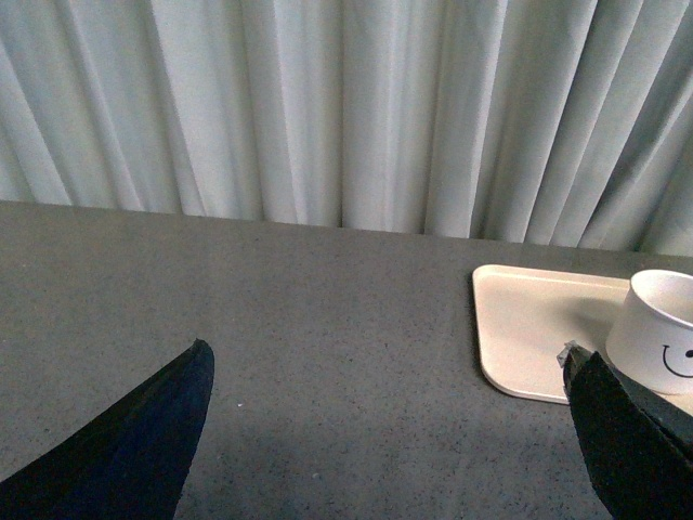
Query: Out of the point at (577, 219) and the point at (338, 302), which one is the farther away?
Result: The point at (577, 219) is farther.
Query: What depth would a depth sensor at the camera report for the point at (607, 106)?
Result: It's roughly 20.9 inches from the lens.
Query: I'd like the distance from the camera to the point at (637, 308).
Result: About 15.1 inches.
Query: How far is the point at (65, 351) from where the picture was taken?
Result: 17.2 inches, roughly.
Query: camera to the point at (91, 88) distance pls
Result: About 23.8 inches from the camera.
Query: i need the depth for the point at (612, 138)
Result: Approximately 21.7 inches.
Query: how far is the point at (607, 106) from the point at (338, 302) in real life
Result: About 16.3 inches.
Query: Compute the norm of the vector from the point at (91, 88) to the point at (612, 138).
Result: Looks like 27.9 inches.
